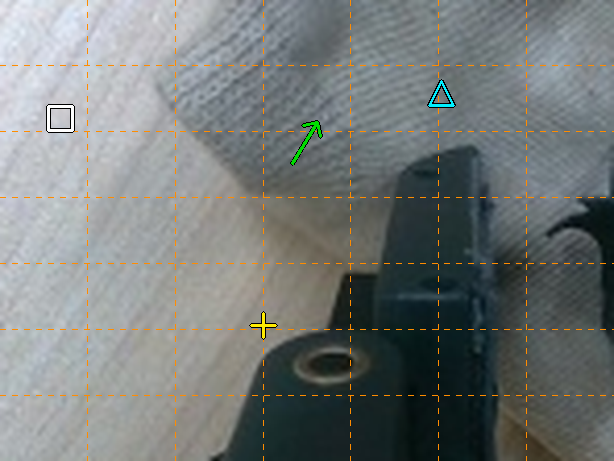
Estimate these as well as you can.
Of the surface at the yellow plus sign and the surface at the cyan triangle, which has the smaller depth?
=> The surface at the cyan triangle
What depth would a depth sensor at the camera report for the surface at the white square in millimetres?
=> 136 mm
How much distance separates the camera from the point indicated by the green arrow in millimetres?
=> 90 mm
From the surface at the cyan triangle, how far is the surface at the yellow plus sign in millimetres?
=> 50 mm
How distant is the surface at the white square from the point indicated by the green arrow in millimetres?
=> 58 mm
